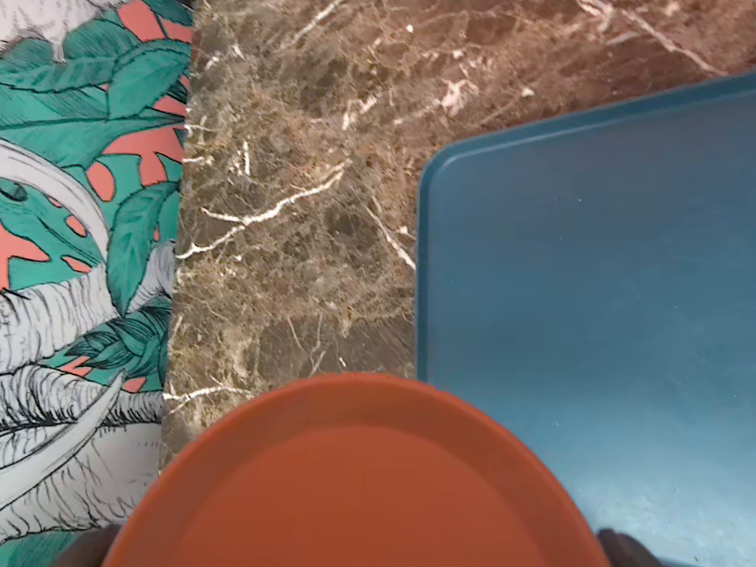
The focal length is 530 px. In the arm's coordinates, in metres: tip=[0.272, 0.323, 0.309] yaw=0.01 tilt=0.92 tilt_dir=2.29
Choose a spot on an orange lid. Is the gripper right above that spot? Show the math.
Orange lid: at (357, 553)
Where the gripper would land: (356, 548)
Gap right in the picture ≈ 0.014 m
Gap up in the picture ≈ 0.006 m
Picture right, in the arm's axes = (cos(yaw), sin(yaw)) = (cos(0.01), sin(0.01)) = (1.000, 0.010)
Picture up, in the arm's axes = (-sin(yaw), cos(yaw)) = (-0.010, 1.000)
Move = gap right × picture right + gap up × picture up = 0.014 × (1.000, 0.010) + 0.006 × (-0.010, 1.000) = (0.014, 0.006) m
New position = tip + move = (0.272, 0.323) + (0.014, 0.006) = (0.286, 0.329) m
Distance to move = √(0.014² + 0.006²) = 0.015 m
Lined up (within 0.02 m)? 0.015 < 0.02, so yes
